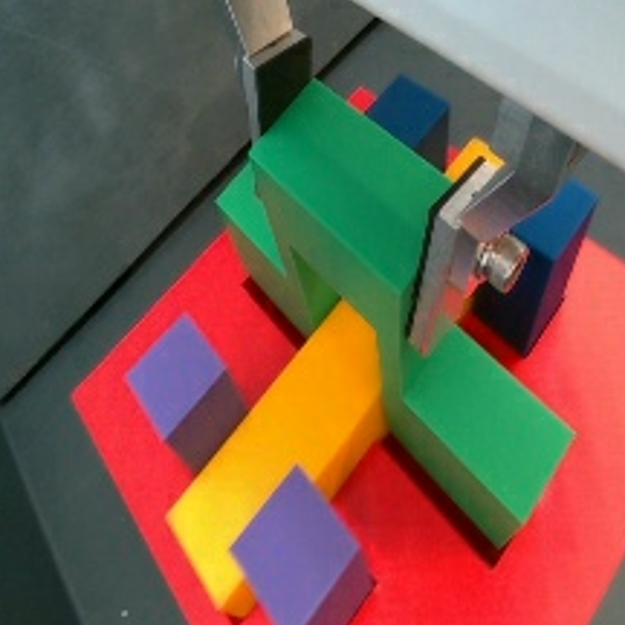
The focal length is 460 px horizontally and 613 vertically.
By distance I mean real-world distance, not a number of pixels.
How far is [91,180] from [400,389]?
0.901ft

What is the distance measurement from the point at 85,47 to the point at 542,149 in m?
0.339

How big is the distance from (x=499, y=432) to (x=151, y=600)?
0.197 meters

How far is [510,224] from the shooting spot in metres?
0.103

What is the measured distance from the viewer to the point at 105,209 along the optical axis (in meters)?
0.340

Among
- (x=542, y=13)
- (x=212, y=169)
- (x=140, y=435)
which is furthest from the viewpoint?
(x=212, y=169)

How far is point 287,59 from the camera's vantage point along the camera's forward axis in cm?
14.8

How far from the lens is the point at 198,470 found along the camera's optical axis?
18.7 centimetres

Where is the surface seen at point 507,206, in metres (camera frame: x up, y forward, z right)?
(0.018, 0.101, 0.044)

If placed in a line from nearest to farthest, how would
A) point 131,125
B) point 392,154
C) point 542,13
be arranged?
point 542,13 → point 392,154 → point 131,125

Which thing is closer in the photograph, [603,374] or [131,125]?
[603,374]

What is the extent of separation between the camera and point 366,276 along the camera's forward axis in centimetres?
13.3

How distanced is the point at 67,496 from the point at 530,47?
308 mm

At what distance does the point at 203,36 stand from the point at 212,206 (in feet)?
0.328

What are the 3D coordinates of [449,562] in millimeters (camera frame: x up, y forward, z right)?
(-75, 176, 55)

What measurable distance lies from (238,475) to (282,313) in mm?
78

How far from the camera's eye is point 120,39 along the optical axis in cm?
33.9

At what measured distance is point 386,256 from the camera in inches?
5.02

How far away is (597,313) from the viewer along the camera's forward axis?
0.208m

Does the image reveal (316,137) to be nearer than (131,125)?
Yes

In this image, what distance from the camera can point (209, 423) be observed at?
0.178 meters

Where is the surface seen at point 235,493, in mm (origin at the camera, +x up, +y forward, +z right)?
(-53, 177, -30)
